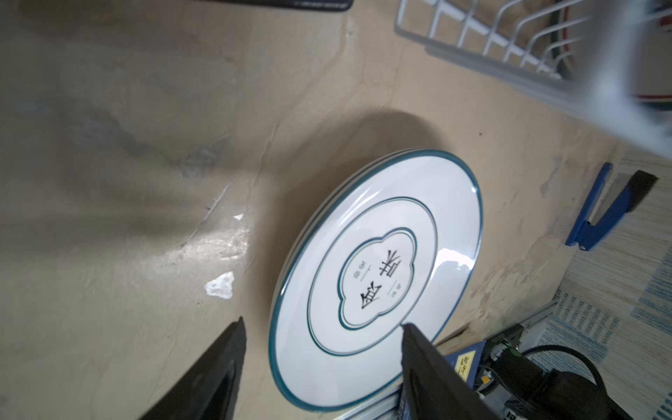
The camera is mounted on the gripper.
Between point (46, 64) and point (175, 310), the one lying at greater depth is point (175, 310).
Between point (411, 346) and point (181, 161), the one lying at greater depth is point (181, 161).
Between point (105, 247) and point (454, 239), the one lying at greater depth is point (454, 239).
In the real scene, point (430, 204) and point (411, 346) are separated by 5.1 inches, point to point.
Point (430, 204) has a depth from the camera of 7.5 inches.
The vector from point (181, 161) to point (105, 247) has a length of 1.9 inches.
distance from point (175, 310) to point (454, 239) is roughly 8.6 inches
